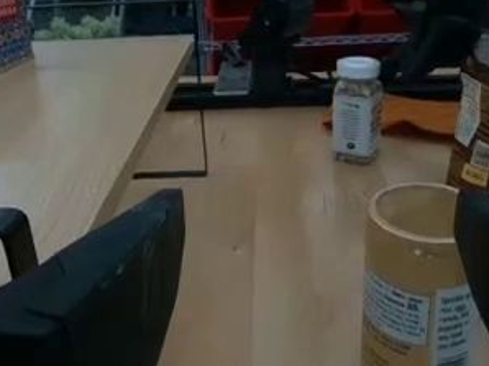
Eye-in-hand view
width (the jar at pixel (360, 91)): 4.8 cm.
depth at the jar at pixel (360, 91): 54.9 cm.
length of the jar at pixel (360, 91): 11.2 cm.
